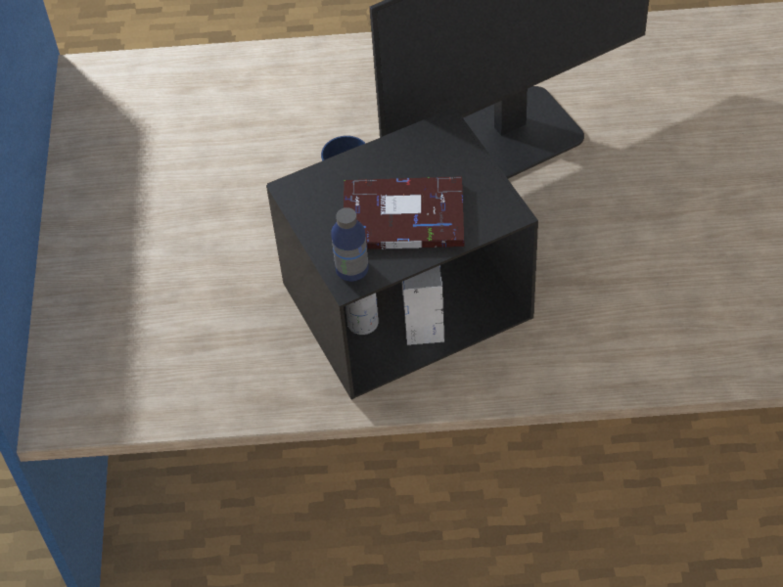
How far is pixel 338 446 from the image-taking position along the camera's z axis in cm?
326.9

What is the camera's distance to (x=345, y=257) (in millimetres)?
2323

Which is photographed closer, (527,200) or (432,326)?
(432,326)

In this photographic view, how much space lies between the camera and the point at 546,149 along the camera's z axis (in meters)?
2.849

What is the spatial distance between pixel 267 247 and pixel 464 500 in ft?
2.494

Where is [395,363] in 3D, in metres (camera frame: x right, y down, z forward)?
(0.007, 0.118, 2.586)

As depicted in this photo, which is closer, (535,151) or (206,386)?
(206,386)

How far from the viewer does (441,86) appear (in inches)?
104.95

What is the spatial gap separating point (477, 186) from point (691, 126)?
0.605m

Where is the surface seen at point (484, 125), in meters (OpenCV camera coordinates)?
(0.176, -0.316, 2.892)

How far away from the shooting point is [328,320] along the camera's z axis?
2.463 m

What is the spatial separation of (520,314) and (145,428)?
2.169 ft

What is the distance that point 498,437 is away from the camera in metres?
3.263

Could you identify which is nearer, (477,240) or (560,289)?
(477,240)

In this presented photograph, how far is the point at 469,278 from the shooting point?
2685 mm

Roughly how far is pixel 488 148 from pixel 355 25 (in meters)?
1.276

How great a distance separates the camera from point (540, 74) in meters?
2.785
